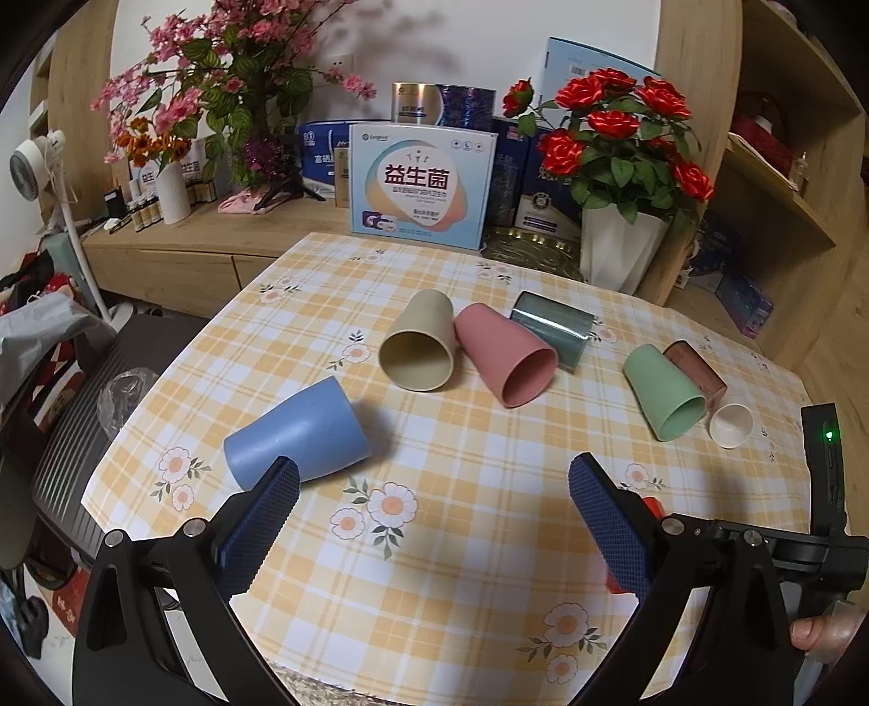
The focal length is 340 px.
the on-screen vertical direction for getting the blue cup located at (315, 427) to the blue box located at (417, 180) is up
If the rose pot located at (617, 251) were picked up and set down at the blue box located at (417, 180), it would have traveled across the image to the left.
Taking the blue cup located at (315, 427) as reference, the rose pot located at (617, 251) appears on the right side in the photo.
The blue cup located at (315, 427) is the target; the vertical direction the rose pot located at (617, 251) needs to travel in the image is down.
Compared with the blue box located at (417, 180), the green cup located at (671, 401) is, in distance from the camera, closer.
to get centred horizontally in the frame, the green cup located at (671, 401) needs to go left.
